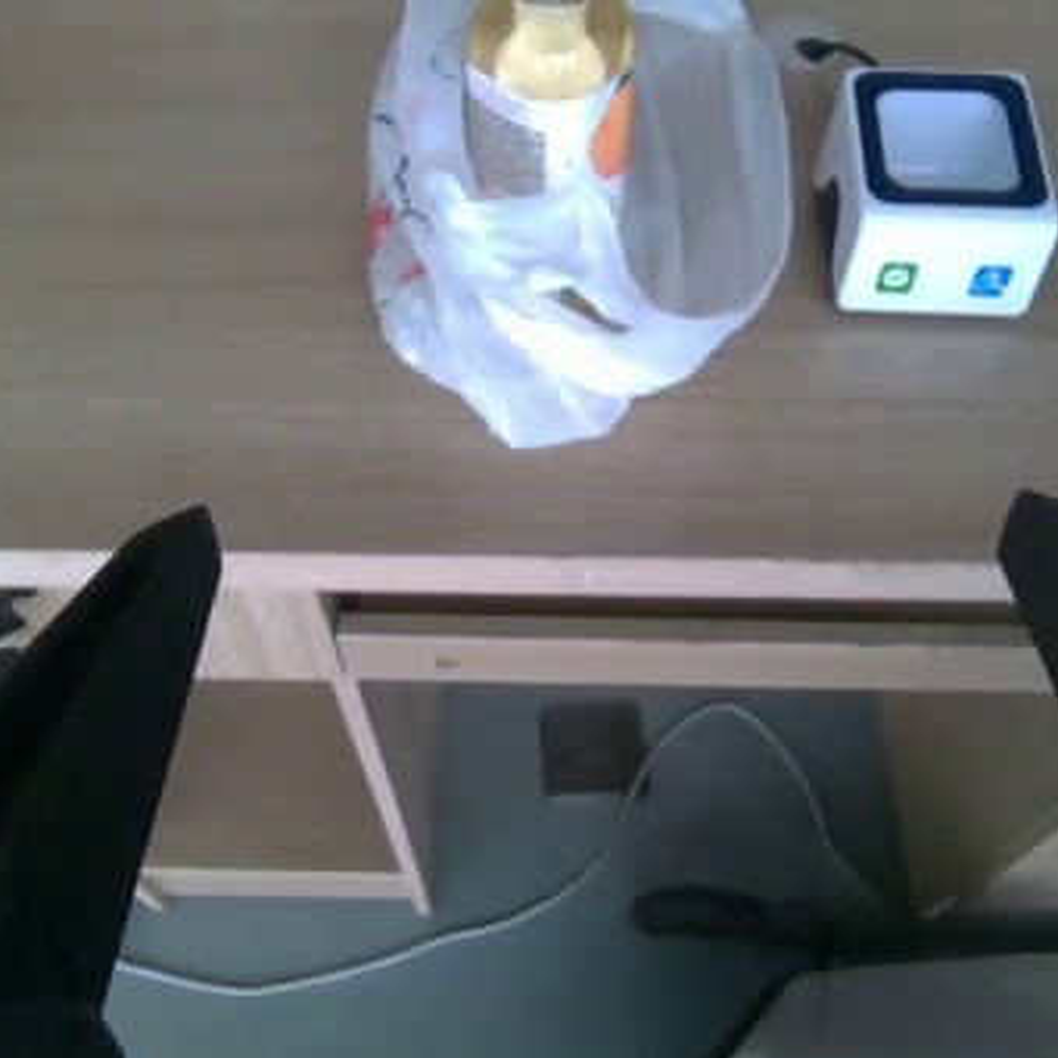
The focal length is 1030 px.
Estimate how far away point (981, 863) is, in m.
0.896
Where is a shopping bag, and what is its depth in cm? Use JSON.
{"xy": [574, 203], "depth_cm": 37.5}
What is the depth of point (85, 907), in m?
0.094
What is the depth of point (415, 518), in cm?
44.9
